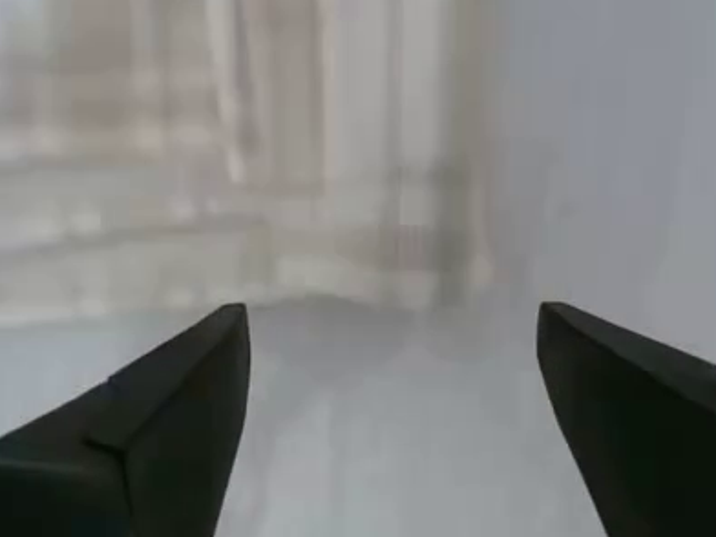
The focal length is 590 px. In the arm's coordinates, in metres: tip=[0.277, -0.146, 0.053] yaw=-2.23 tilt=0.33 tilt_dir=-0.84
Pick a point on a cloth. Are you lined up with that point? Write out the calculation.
Cloth: at (112, 106)
Spot straight below the gripper: (361, 299)
Error right in the picture ~ -0.071 m
Error up in the picture ~ 0.056 m
Picture right, in the arm's axes = (cos(yaw), sin(yaw)) = (cos(-2.23), sin(-2.23)) = (-0.612, -0.790)
Picture up, in the arm's axes = (-sin(yaw), cos(yaw)) = (0.790, -0.612)
Move = error right * picture right + error up * picture up = -0.071 * (-0.612, -0.790) + 0.056 * (0.790, -0.612) = (0.088, 0.022) m
Target = tip + move = (0.277, -0.146) + (0.088, 0.022) = (0.365, -0.124) m
Length of the move = sqrt(0.088**2 + 0.022**2) = 0.091 m
Lined up (within 0.02 m)? 0.091 >= 0.02, so no
